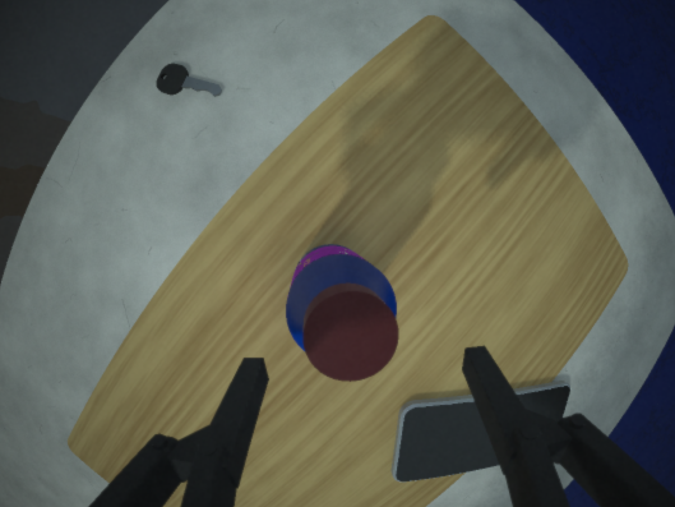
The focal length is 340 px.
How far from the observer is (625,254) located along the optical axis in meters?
0.218

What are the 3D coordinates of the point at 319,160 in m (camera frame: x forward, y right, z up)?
(0.190, -0.011, 0.054)

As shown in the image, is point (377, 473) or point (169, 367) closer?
point (169, 367)

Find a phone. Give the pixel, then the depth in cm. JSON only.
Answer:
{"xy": [458, 432], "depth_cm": 20.8}

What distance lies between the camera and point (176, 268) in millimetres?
189

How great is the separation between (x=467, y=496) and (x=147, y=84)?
15.76 inches

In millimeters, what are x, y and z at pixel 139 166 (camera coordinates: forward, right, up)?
(181, -123, 53)

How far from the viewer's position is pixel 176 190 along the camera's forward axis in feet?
0.606

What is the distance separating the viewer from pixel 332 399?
20.5 cm

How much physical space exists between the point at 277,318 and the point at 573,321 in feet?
0.731

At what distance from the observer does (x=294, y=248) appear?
194 mm

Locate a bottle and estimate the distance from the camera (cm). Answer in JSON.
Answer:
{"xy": [342, 314], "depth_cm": 10.1}

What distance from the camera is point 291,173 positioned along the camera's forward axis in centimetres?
19.0

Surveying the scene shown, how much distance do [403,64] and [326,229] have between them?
116mm

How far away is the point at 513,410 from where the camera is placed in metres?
0.075

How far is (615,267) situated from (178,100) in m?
0.352

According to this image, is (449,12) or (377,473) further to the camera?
(377,473)

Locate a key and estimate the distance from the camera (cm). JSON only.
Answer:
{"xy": [183, 81], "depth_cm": 17.4}

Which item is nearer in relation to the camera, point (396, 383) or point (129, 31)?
point (396, 383)

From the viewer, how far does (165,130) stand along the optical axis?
0.180m
